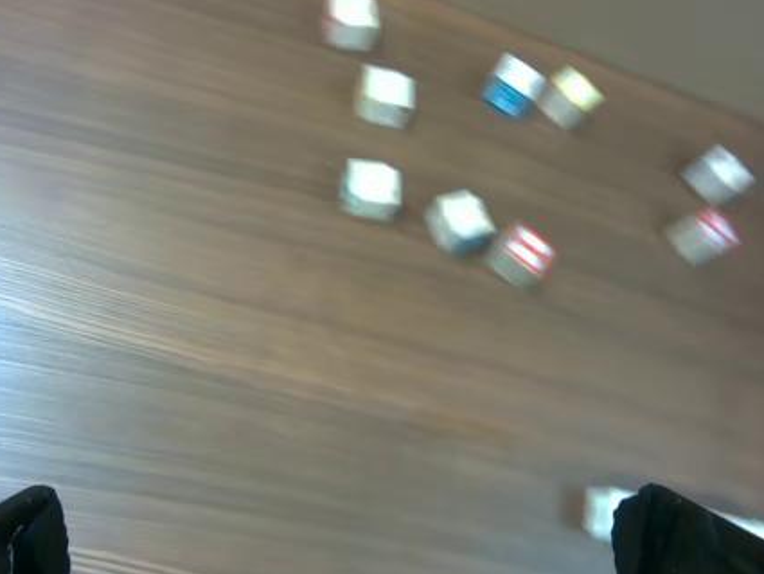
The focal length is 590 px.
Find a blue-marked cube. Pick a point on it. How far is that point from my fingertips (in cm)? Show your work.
Where the fingertips would meet: pixel (348, 517), depth: about 9.5 cm
Blue-marked cube: pixel (516, 83), depth: about 49.1 cm
Forward = object depth - fingertip depth = 49.1 - 9.5 = 39.6 cm
Right of the fingertips: about 13.8 cm
Down from the fingertips: about -22.6 cm
Total distance = sqrt(forward^2 + right^2 + down^2) = sqrt(39.6^2 + 13.8^2 + (-22.6)^2) = 47.6 cm
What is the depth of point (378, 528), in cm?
38.0
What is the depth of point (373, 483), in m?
0.388
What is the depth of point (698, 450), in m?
0.459
